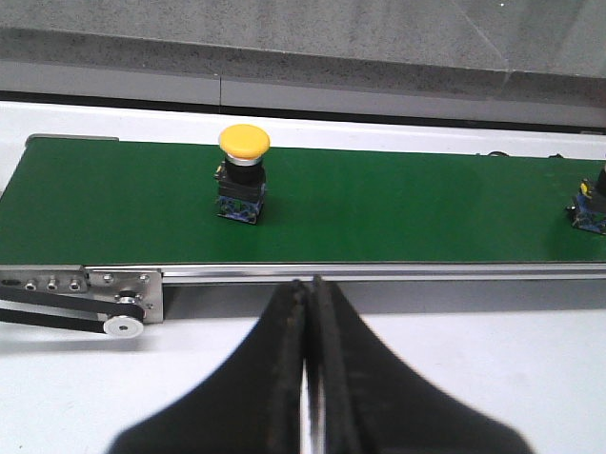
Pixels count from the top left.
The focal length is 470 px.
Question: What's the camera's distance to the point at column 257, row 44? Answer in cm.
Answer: The camera is 55.5 cm from the point at column 257, row 44.

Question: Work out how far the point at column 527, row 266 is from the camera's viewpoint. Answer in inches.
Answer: It's 15.6 in away.

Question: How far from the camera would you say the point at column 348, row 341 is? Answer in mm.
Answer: About 88 mm.

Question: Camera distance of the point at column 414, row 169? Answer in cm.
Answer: The point at column 414, row 169 sits about 46.5 cm away.

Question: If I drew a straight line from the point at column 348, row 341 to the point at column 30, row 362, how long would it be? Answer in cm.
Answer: The distance is about 34.7 cm.

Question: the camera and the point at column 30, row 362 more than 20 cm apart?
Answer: Yes.

